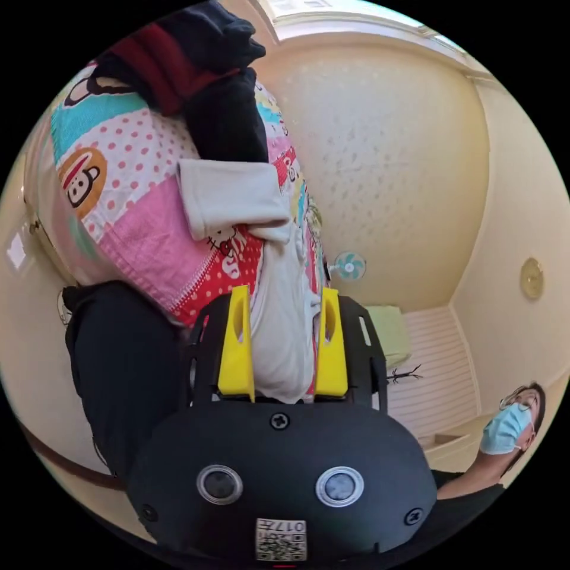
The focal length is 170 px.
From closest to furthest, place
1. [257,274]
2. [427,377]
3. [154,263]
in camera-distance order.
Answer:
[154,263], [257,274], [427,377]

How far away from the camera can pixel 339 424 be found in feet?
0.148

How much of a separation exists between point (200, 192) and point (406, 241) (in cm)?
237.7

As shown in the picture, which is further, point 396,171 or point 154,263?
point 396,171

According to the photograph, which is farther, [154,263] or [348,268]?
[348,268]

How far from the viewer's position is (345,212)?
5.575ft

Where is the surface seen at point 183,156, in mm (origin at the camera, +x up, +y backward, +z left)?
(198, -170, 153)

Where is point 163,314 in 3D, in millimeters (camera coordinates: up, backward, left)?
(-33, -197, 174)

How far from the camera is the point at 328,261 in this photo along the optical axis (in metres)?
2.194

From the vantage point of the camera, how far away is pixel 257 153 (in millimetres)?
237

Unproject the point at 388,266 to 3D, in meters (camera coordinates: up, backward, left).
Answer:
(0.351, -2.125, -1.426)

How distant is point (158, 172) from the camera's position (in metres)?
0.134

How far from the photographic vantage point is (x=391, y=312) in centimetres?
258.8

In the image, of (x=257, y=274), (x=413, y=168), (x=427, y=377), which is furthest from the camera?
(x=427, y=377)

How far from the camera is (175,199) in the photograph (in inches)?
6.61

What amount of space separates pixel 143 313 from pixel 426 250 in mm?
2747

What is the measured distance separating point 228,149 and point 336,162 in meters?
1.628

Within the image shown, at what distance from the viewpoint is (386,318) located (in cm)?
253.8

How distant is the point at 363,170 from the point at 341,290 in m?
1.702

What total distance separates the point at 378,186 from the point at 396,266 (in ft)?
3.899

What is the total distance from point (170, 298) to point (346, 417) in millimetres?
225

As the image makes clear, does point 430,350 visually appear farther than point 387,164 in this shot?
Yes

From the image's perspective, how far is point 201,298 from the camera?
21.6cm
